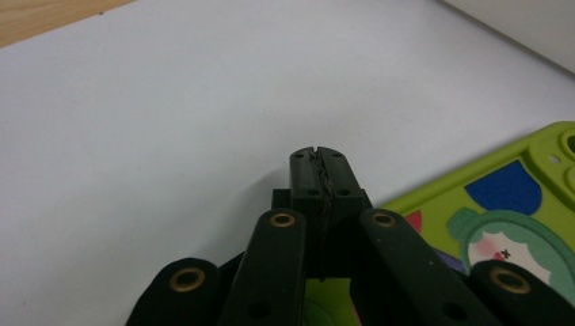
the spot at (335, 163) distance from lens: 8.8 centimetres
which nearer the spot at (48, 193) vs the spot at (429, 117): the spot at (48, 193)
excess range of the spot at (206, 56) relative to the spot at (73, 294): 6.1 centimetres
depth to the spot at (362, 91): 14.5 centimetres
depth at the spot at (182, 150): 12.3 centimetres
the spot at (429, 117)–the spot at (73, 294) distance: 15.6 centimetres
